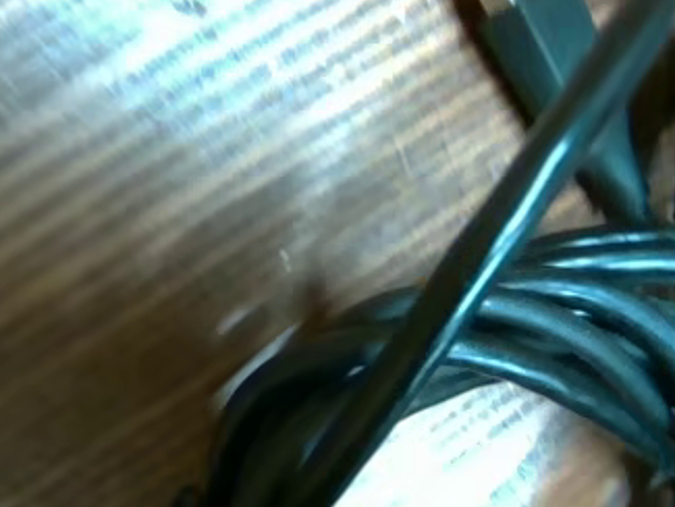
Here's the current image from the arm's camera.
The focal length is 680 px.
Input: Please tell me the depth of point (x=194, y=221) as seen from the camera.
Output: 9.4 centimetres.
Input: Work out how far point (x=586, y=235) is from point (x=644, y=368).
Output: 2.1 centimetres.
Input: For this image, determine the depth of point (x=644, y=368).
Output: 10.3 centimetres.
